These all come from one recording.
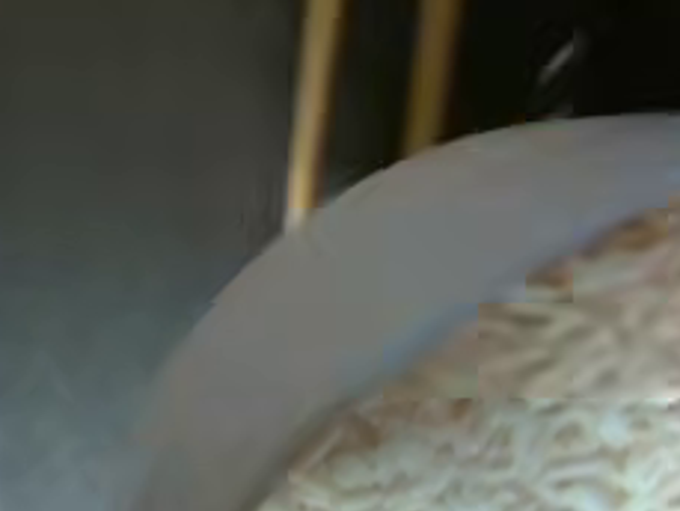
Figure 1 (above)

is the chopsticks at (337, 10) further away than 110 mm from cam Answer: yes
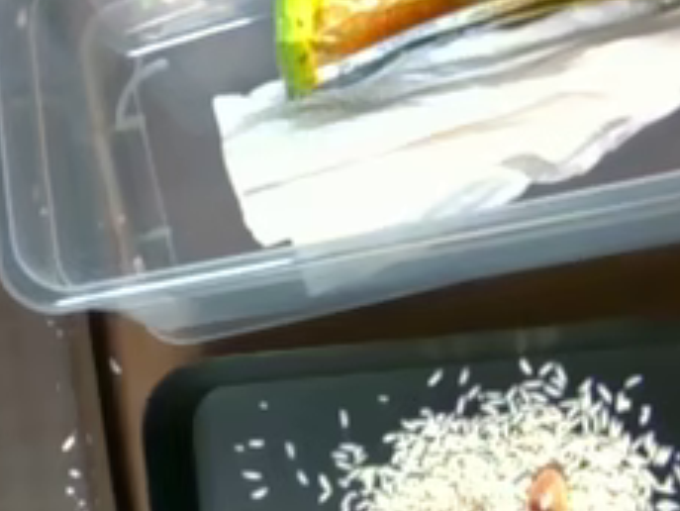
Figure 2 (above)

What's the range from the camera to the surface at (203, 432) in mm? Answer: 363
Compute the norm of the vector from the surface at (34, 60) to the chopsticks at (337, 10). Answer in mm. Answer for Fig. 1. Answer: 67
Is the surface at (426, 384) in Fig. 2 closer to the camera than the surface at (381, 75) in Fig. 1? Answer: no
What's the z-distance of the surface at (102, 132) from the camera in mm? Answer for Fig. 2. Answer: 378
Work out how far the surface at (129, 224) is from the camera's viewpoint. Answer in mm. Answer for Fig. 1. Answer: 219
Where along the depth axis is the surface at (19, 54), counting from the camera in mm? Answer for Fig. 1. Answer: 212
